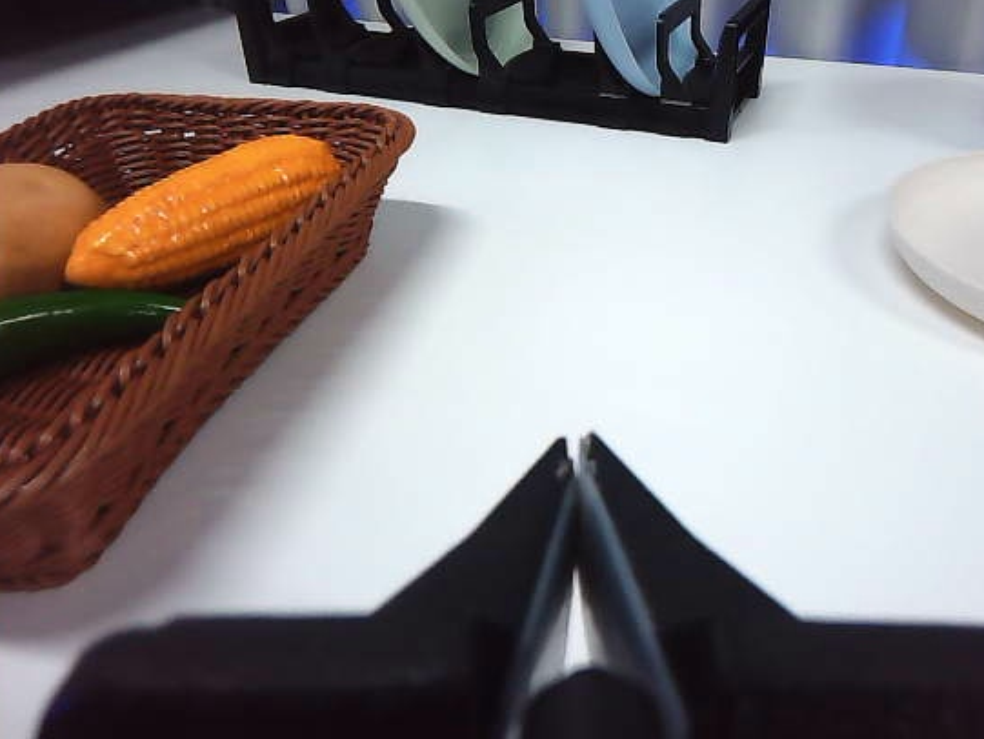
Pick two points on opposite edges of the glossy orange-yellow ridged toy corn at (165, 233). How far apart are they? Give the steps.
Real size ≈ 12.6 cm
Opposite edges: (65, 277), (339, 159)
Size in pixels = √((339 − 65)² + (277 − 159)²) = 298 px
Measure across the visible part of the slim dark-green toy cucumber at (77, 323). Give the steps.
Real size ≈ 2.3 cm
Opposite edges: (68, 290), (85, 349)
Size in pixels = √((85 − 68)² + (349 − 290)²) = 61 px
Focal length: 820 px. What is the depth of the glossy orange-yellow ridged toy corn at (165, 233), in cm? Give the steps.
Depth = focal length × real size / size in pixels = 820 × 12.6 / 298 = 34.7 cm
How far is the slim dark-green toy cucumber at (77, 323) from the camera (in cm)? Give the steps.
Depth = focal length × real size / size in pixels = 820 × 2.3 / 61 = 30.9 cm
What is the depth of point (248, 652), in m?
0.06
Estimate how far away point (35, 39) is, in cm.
77.9
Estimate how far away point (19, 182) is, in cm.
31.5
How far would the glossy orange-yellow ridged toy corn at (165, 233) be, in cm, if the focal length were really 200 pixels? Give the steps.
Depth = focal length × real size / size in pixels = 200 × 12.6 / 298 = 8.5 cm
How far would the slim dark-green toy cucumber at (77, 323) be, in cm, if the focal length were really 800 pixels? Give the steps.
Depth = focal length × real size / size in pixels = 800 × 2.3 / 61 = 30.2 cm
